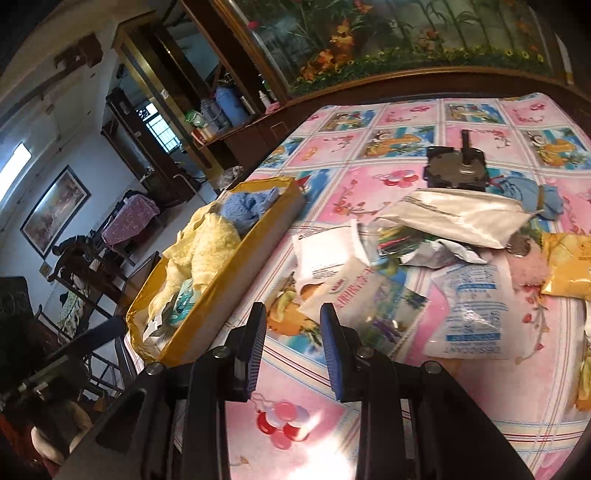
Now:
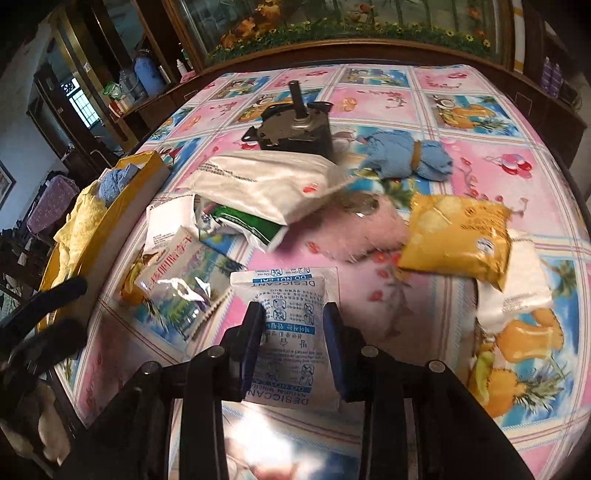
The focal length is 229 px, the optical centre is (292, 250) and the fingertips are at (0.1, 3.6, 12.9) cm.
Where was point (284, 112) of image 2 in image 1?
[444, 155]
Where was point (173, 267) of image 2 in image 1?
[357, 298]
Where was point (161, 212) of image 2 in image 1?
[316, 242]
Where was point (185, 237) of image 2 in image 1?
[365, 269]
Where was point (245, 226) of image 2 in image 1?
[440, 257]
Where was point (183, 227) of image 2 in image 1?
[356, 258]
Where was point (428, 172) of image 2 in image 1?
[549, 213]
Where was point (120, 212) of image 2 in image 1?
[262, 236]
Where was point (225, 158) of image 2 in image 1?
[427, 193]
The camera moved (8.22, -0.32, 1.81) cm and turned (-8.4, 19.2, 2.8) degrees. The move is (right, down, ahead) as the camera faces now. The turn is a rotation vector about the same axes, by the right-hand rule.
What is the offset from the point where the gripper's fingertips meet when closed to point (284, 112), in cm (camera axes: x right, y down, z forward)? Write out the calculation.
Same point in image 1: (444, 155)
Lens distortion: too large to triangulate
Depth by eye ≈ 16.4 cm
Right of the camera ≈ -0.7 cm
Down from the camera ≈ -11.4 cm
Offset = (right, down, depth) − fingertips = (-0.7, -11.4, 16.4) − (0.1, 3.6, 12.9) = (-0.8, -15.0, 3.5) cm
Between the fingers? no
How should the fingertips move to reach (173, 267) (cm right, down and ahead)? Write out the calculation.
Same point in image 1: (357, 298)
Lens distortion: too large to triangulate
Depth by eye ≈ 16.0 cm
Right of the camera ≈ -9.3 cm
Down from the camera ≈ 1.3 cm
Offset = (right, down, depth) − fingertips = (-9.3, 1.3, 16.0) − (0.1, 3.6, 12.9) = (-9.4, -2.3, 3.1) cm
Between the fingers? no
